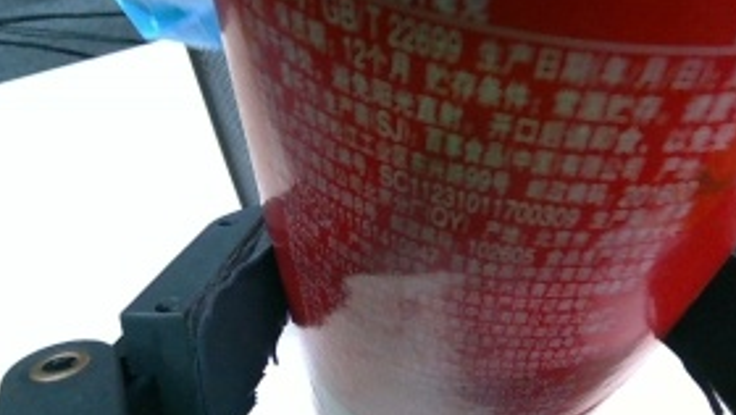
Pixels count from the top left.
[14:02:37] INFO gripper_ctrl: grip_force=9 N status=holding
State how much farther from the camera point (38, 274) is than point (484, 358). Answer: 33.5 centimetres
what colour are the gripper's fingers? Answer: the gripper's fingers are black.
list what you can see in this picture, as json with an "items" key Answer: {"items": ["red can with chinese text", "black gripper fingers", "white surface", "shiny blue thing", "dark cables"]}
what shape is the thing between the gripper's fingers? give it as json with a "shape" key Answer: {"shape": "cylinder"}
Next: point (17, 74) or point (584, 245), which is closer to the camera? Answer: Point (584, 245)
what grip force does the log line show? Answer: 9 N
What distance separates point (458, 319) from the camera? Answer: 6.2 centimetres
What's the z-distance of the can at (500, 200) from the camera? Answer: 4.9 centimetres
